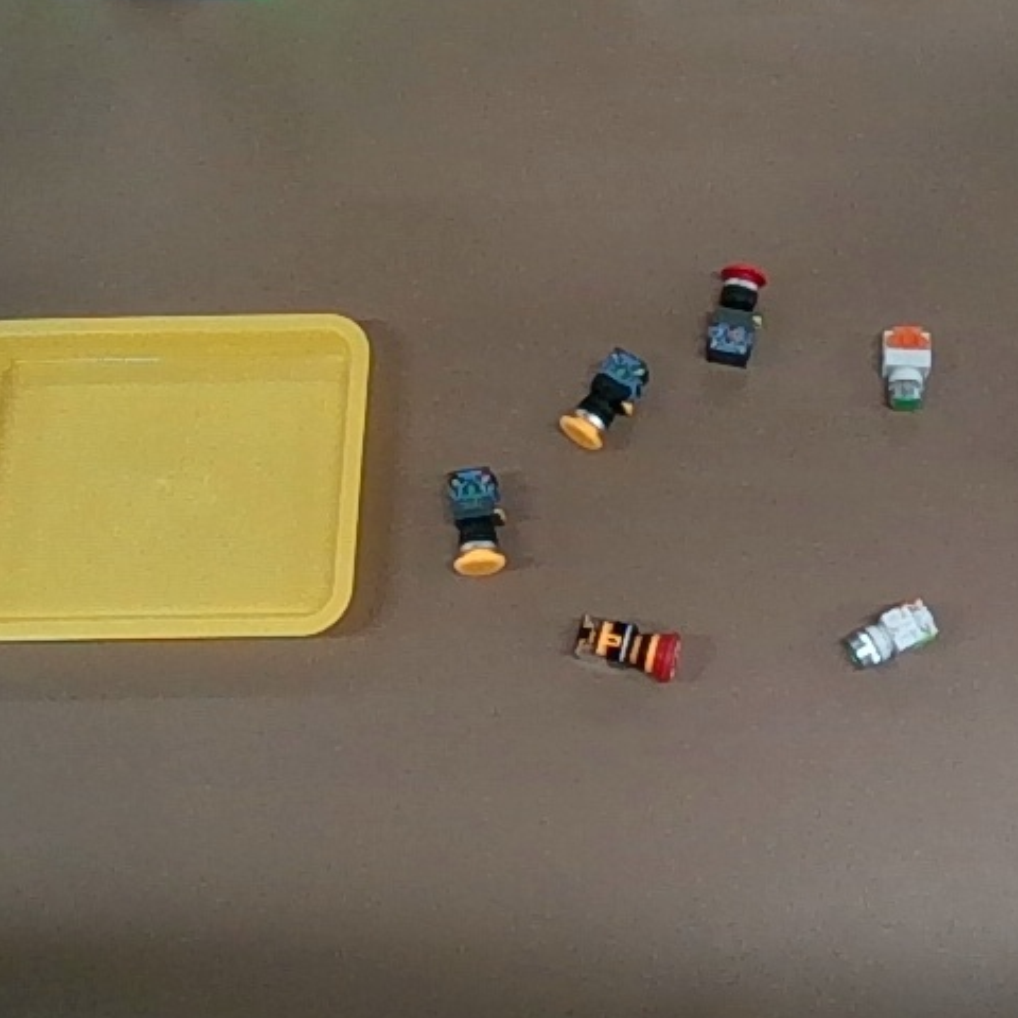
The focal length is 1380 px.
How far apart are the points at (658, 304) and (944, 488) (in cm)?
28.1
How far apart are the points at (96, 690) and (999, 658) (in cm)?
68.8
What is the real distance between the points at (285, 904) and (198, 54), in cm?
73.9
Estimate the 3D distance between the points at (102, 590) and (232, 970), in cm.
30.6
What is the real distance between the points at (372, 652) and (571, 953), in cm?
27.0
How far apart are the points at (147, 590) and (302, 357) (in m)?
0.221
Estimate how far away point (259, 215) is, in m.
1.182
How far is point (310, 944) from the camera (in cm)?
99.0
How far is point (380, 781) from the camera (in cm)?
102.9
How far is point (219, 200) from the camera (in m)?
1.188
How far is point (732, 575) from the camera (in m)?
1.080
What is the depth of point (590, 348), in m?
1.135
